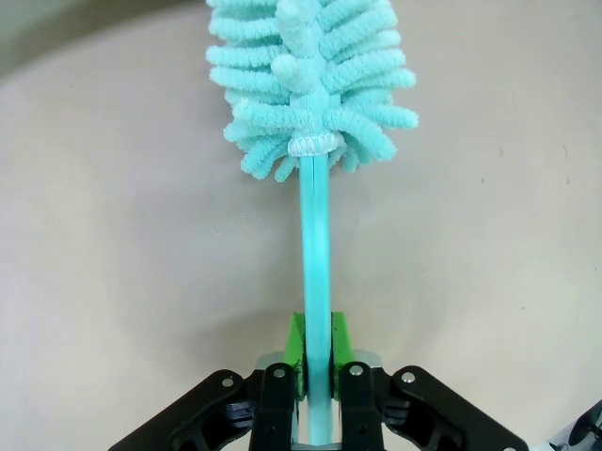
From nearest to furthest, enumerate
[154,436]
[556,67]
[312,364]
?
1. [154,436]
2. [312,364]
3. [556,67]

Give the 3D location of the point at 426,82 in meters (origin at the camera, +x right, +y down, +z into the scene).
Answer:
(0.077, -0.087, 0.171)

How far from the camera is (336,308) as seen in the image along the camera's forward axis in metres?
0.183

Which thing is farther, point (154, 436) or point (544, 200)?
point (544, 200)

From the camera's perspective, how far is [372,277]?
181mm

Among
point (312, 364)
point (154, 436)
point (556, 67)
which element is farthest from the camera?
point (556, 67)

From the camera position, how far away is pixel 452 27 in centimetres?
16.8

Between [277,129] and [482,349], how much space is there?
0.179 metres

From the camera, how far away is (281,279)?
182 millimetres

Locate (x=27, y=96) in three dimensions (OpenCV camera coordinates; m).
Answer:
(-0.182, -0.096, 0.173)

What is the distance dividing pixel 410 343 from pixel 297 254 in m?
0.085

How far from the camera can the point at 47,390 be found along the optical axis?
0.625 ft

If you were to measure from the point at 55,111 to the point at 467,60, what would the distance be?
259 millimetres

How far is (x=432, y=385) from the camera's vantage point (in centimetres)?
9.0

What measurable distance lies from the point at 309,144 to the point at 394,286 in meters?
0.101

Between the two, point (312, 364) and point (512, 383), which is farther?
point (512, 383)

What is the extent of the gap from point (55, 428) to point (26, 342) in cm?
7.7

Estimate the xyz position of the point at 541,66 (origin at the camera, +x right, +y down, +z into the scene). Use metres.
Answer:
(0.172, -0.116, 0.169)

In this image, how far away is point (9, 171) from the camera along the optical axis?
17.7 centimetres

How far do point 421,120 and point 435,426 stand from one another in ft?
0.501

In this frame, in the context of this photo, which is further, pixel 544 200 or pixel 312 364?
pixel 544 200

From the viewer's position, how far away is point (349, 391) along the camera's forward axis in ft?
0.298

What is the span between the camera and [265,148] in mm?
131
